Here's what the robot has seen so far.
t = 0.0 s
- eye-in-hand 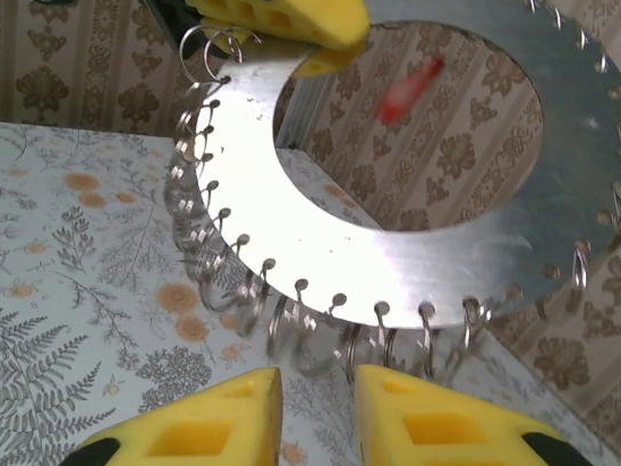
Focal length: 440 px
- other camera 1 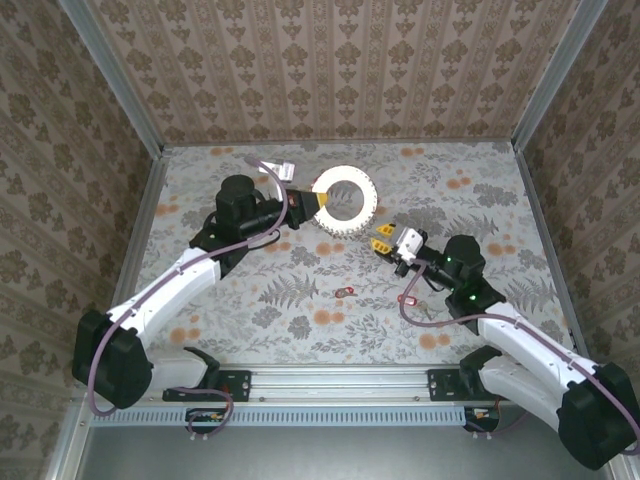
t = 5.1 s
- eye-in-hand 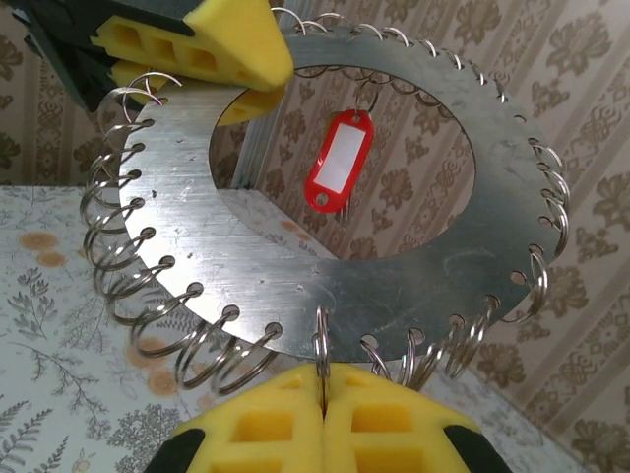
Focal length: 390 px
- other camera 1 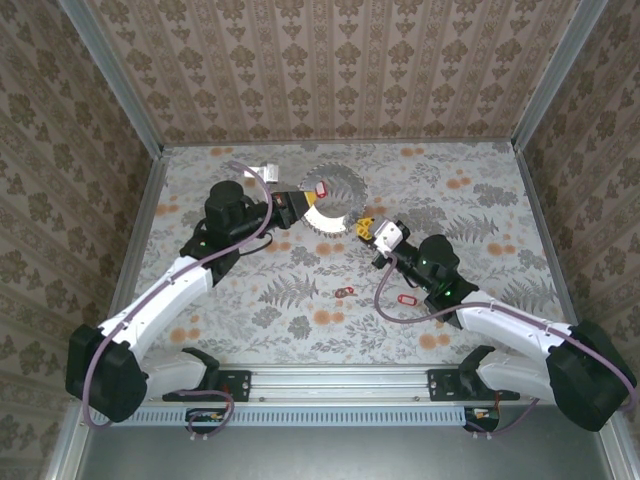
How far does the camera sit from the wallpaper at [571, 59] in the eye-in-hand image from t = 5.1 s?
approx. 18.8 inches
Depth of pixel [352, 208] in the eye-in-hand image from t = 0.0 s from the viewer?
approx. 29.7 inches
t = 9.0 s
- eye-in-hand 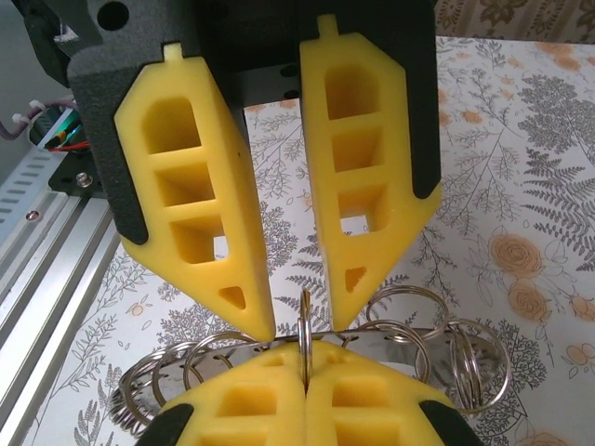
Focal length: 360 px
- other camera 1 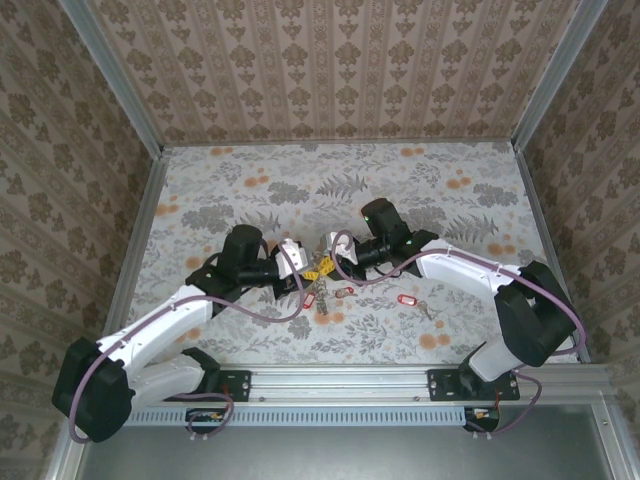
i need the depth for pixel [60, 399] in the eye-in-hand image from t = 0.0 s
approx. 12.5 inches
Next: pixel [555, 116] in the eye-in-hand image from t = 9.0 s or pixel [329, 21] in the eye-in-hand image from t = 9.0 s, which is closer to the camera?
pixel [329, 21] in the eye-in-hand image from t = 9.0 s
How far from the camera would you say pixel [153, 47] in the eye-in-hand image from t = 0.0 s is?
approx. 27.6 inches
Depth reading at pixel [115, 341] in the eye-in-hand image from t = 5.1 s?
approx. 14.9 inches
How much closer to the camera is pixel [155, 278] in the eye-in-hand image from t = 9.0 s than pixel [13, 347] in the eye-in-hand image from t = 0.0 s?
2.3 inches
